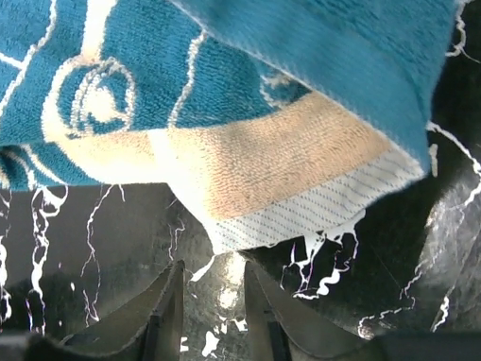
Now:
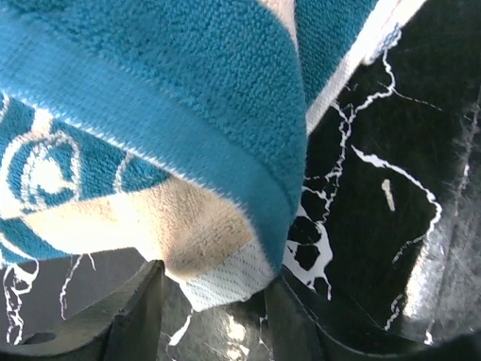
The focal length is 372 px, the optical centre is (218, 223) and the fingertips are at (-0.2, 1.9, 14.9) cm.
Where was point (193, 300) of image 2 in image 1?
[217, 243]
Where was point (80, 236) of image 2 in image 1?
[114, 166]
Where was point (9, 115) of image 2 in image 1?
[57, 33]
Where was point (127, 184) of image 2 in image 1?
[183, 121]
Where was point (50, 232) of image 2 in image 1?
[84, 159]
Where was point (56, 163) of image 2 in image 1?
[110, 93]
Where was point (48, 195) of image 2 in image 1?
[98, 123]
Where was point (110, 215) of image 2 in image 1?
[147, 149]
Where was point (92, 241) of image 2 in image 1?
[125, 172]
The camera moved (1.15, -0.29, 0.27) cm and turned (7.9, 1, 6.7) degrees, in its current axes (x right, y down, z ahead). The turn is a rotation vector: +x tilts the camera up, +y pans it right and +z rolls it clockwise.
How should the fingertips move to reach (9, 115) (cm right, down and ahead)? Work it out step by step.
Match in image 1: (57, 33)
Lens distortion: small
Corrected for the turn = (57, 33) rotated by (-7.9, -1, -6.7) degrees = (41, 111)
Shift in x = 41 - 9 = 32 px
Pixels from centre = 41 - 218 = -177 px
Depth = (focal length * move right - pixels from centre * move ahead) / shift = (372 * 1.15 - (-177) * 0.27) / 32 = (427.8 - (-47.79)) / 32 = 475.59 / 32 = 14.9 cm
Right of the camera = (x - centre x) * depth / focal length = (9 - 218) * 14.9 / 372 = -8.4 cm
Down from the camera = (y - centre y) * depth / focal length = (115 - 223) * 14.9 / 372 = -4.3 cm
From the fingertips = (right, down, depth) - fingertips = (-8.4, -4.3, 14.9) - (-0.2, 1.9, 14.9) = (-8.2, -6.2, 0.0) cm
Would closing now pinch that exact spot? no
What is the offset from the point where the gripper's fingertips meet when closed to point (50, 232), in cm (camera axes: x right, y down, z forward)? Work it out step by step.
Match in image 1: (84, 159)
Lens distortion: small
Corrected for the turn = (84, 159) rotated by (-7.9, -1, -6.7) degrees = (75, 227)
Shift in x = 75 - 50 = 25 px
Pixels from centre = 75 - 218 = -143 px
Depth = (focal length * move right - pixels from centre * move ahead) / shift = (372 * 1.15 - (-143) * 0.27) / 25 = (427.8 - (-38.61)) / 25 = 466.41 / 25 = 18.7 cm
Right of the camera = (x - centre x) * depth / focal length = (50 - 218) * 18.7 / 372 = -8.4 cm
Down from the camera = (y - centre y) * depth / focal length = (232 - 223) * 18.7 / 372 = 0.5 cm
From the fingertips = (right, down, depth) - fingertips = (-8.4, 0.5, 18.7) - (-0.2, 1.9, 14.9) = (-8.2, -1.4, 3.8) cm
Would closing now pinch that exact spot? no
